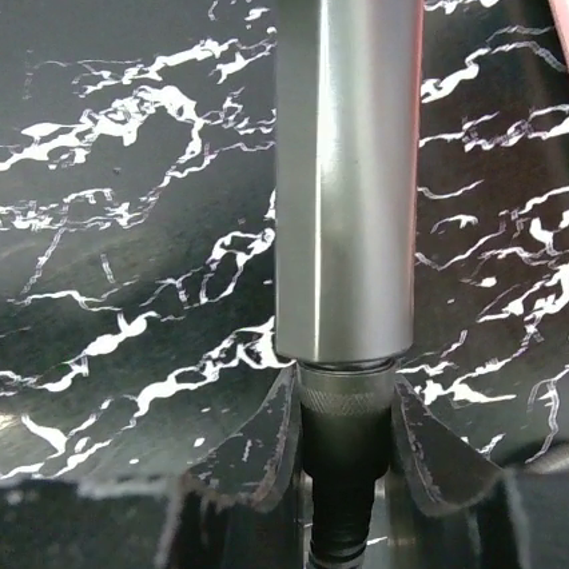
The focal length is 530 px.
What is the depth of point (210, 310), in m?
0.262
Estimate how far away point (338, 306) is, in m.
0.105
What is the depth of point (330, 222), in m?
0.102
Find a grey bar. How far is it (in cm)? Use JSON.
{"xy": [347, 68], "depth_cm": 9.8}
